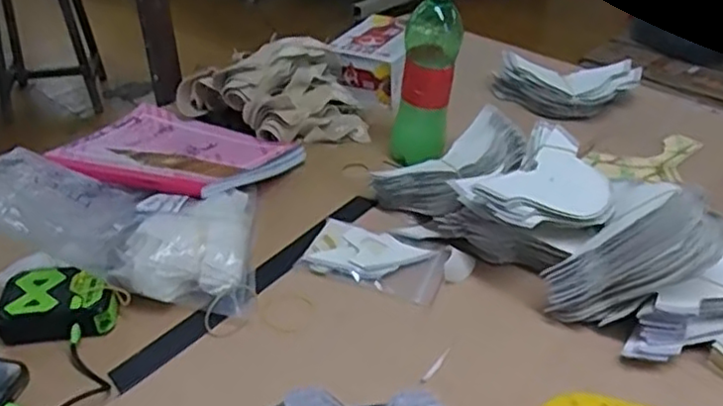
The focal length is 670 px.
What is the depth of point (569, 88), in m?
0.886
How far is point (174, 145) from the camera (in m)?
0.737
